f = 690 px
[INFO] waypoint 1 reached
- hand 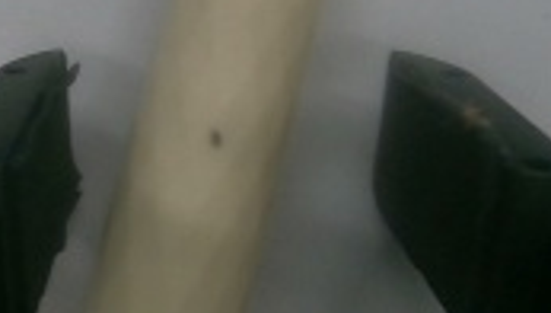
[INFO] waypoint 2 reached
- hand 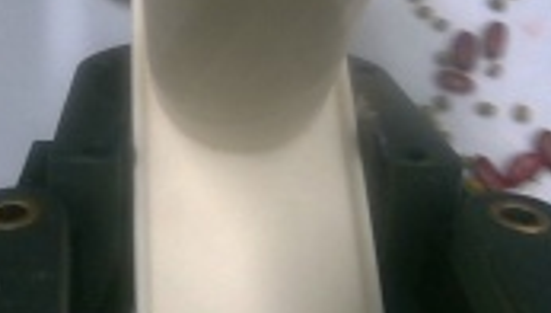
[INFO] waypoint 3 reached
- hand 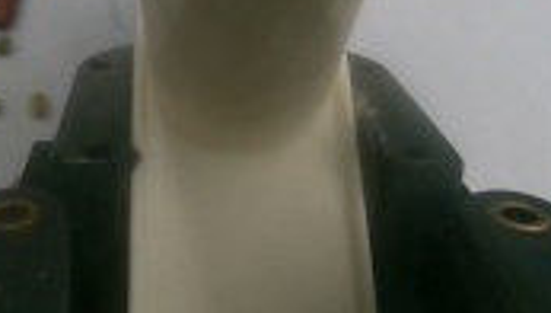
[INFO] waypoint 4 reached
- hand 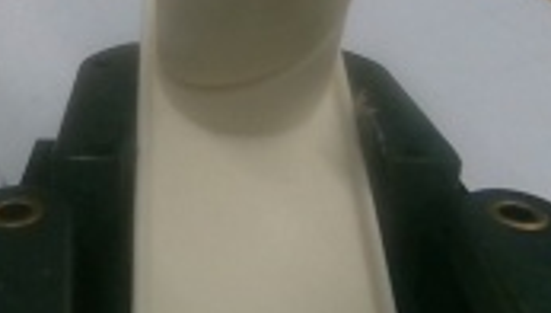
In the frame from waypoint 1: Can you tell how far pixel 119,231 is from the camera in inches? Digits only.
3.5
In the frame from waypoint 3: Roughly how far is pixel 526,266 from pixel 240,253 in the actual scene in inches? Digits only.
1.2
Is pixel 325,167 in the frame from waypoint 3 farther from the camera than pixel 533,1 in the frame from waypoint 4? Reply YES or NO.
NO
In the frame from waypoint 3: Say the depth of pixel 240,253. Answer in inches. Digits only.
3.2
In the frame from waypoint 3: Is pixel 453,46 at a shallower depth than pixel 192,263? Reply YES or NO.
NO
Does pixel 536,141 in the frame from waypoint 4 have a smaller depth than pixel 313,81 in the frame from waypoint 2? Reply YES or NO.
NO
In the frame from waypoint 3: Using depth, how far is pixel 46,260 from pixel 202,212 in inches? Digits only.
0.9
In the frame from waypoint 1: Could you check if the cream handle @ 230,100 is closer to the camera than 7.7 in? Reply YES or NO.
YES
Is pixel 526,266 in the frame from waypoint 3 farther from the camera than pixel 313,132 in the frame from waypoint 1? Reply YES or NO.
NO
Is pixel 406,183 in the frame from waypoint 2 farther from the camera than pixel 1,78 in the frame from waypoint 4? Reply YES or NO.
NO
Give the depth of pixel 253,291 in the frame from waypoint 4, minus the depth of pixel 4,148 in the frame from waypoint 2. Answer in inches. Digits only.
-4.8
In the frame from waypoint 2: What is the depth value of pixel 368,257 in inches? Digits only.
3.2
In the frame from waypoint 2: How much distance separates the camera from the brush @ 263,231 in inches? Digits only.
3.3
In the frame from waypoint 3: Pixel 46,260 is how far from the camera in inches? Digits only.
2.5
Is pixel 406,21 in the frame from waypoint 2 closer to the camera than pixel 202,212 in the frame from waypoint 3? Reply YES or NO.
NO
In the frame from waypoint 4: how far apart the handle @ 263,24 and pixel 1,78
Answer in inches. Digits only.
5.5
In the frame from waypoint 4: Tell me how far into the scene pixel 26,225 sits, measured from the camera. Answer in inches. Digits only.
2.7
